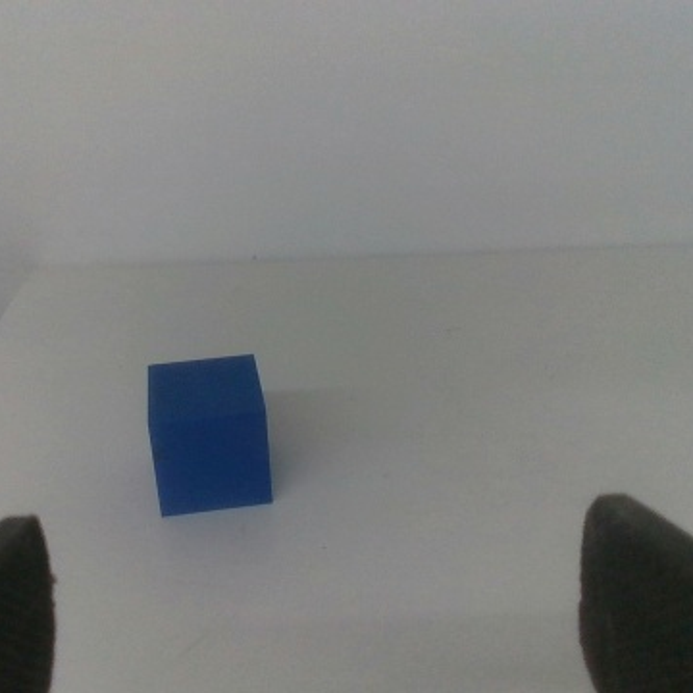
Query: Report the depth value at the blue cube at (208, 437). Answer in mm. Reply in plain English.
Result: Looking through the camera, the blue cube at (208, 437) is about 362mm away.
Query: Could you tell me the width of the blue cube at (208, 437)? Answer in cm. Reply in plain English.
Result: In reality, the blue cube at (208, 437) is 4.8cm wide.
